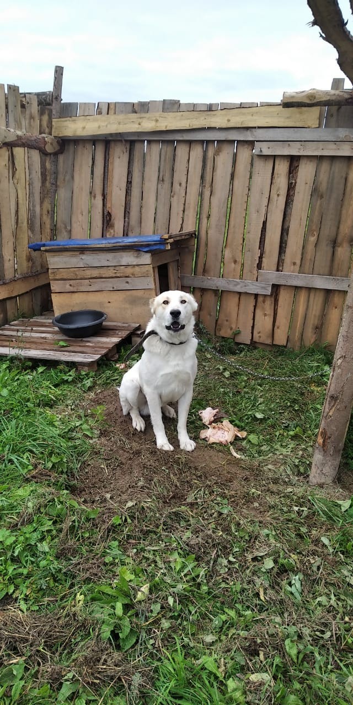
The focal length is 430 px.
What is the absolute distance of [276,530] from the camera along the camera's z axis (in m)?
2.66

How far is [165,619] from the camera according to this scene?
211 centimetres

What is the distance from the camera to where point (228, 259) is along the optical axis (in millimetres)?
5680

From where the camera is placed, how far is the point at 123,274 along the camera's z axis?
17.3ft

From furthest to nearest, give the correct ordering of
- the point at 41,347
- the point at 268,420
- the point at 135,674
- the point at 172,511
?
the point at 41,347 → the point at 268,420 → the point at 172,511 → the point at 135,674

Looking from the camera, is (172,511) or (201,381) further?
(201,381)

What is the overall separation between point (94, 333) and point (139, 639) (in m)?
3.71

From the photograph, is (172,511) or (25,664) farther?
(172,511)

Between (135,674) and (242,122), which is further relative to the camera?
(242,122)

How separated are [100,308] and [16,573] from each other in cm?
374

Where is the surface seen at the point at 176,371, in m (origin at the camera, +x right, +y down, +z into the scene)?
(0.00, 0.15, 3.38)

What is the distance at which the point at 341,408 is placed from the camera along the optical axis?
9.69ft

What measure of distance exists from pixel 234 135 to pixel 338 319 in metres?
2.56

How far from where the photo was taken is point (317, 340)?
546 centimetres

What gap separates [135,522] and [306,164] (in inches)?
172

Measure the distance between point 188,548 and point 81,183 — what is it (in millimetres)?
5311

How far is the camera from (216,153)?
5.41m

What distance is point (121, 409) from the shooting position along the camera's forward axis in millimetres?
4059

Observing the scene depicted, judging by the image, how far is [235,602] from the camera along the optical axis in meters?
2.21

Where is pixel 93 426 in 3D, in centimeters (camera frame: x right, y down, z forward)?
(-71, 63, 374)

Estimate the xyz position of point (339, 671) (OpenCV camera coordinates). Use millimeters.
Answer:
(719, 1408, 1919)

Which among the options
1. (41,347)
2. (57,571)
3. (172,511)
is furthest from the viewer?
(41,347)

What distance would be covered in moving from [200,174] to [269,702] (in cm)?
529
